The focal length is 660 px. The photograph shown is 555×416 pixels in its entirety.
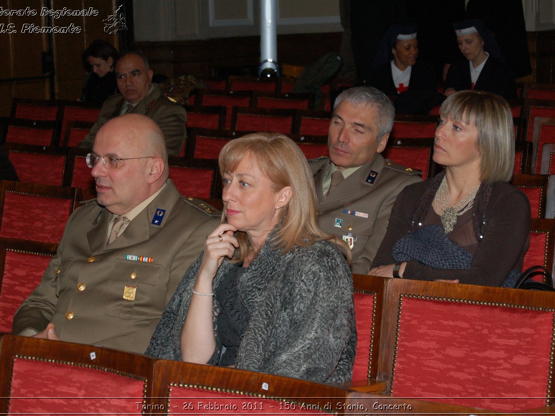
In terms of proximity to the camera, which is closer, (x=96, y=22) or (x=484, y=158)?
(x=484, y=158)

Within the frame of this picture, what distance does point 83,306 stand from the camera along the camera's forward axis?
87.4 inches

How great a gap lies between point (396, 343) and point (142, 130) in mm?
1143

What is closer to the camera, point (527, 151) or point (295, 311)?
point (295, 311)

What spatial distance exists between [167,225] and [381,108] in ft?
3.65

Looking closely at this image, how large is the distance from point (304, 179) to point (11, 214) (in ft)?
5.82

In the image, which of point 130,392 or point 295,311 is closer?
point 130,392

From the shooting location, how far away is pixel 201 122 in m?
5.17

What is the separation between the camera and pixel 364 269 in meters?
2.67

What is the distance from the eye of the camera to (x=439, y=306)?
6.04 feet

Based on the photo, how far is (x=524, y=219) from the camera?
2250mm

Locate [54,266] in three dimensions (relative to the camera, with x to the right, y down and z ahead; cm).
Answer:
(-80, 21, 239)

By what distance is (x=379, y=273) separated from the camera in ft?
7.93

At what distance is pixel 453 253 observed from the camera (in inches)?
91.6

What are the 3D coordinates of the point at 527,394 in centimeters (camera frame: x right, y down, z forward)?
(65, 48, 172)

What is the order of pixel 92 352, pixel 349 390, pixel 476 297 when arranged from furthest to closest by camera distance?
pixel 476 297 → pixel 92 352 → pixel 349 390

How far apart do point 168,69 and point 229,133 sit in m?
5.60

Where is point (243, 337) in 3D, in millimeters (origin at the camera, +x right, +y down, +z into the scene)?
(-90, 339, 1741)

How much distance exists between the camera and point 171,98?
630 centimetres

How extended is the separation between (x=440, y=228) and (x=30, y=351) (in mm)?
1456

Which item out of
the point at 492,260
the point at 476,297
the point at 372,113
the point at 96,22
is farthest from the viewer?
the point at 96,22

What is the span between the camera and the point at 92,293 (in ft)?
7.31

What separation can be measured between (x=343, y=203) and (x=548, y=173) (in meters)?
1.29
